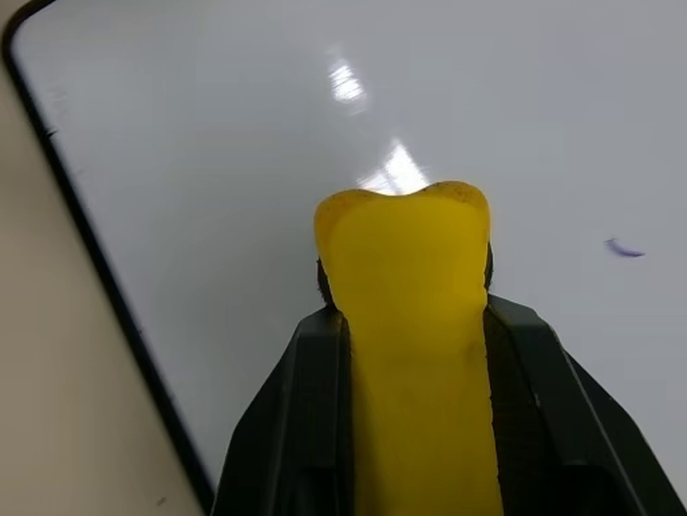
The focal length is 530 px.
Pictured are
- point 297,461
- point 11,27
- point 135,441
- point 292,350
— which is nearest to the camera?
point 297,461

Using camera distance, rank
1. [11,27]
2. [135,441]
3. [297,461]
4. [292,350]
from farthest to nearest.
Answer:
[11,27]
[135,441]
[292,350]
[297,461]

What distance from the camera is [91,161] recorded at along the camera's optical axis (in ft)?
0.457

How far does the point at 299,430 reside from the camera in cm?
6.6

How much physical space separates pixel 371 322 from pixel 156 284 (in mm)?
62

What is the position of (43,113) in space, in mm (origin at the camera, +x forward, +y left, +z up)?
(146, 82, 39)

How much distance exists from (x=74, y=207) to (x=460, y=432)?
113 millimetres

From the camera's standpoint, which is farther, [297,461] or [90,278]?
[90,278]

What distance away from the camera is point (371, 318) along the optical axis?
9.1 cm

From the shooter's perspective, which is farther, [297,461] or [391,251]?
[391,251]

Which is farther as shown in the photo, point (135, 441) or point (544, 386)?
point (135, 441)

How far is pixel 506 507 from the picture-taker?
0.079 meters

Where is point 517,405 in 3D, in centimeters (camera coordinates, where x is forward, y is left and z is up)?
(7.4, -2.5, -2.1)

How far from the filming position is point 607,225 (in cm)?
11.2

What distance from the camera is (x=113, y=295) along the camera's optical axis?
5.17 inches

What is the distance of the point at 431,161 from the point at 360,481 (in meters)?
0.072

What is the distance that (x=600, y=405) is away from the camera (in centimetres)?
6.7

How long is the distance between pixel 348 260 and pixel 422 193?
19mm

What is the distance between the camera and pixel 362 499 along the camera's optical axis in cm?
8.4

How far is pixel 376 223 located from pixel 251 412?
40 mm

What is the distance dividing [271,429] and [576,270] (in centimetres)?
7.6

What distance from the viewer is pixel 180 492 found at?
0.385 feet

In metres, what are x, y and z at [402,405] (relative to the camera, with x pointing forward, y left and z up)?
(0.086, -0.010, -0.024)
